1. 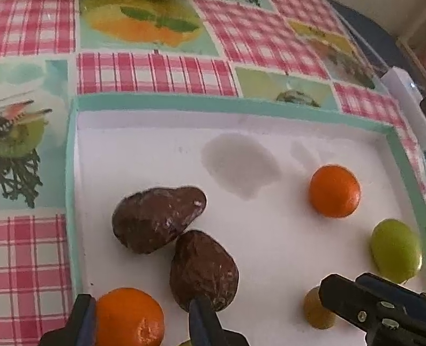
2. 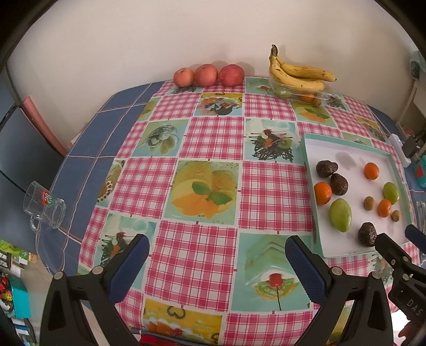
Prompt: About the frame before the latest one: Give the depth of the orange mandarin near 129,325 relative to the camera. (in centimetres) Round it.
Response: 12 cm.

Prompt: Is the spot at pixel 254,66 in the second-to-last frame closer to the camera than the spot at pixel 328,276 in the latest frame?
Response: No.

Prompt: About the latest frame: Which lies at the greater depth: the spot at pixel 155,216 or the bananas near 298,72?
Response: The bananas near 298,72.

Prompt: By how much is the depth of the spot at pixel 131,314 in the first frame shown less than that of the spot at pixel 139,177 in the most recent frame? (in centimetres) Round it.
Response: 17 cm.

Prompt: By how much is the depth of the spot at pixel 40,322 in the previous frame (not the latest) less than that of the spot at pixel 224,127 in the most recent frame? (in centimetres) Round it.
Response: 20 cm.

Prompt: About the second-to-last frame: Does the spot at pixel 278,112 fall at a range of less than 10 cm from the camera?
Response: No.

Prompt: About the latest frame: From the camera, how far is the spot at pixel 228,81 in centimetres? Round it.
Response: 40 cm.

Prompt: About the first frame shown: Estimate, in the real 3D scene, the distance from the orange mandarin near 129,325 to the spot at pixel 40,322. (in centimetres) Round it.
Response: 5 cm.

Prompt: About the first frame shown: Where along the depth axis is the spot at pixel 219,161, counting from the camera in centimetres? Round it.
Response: 22 cm.

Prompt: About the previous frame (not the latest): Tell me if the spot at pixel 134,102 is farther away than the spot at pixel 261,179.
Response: No.

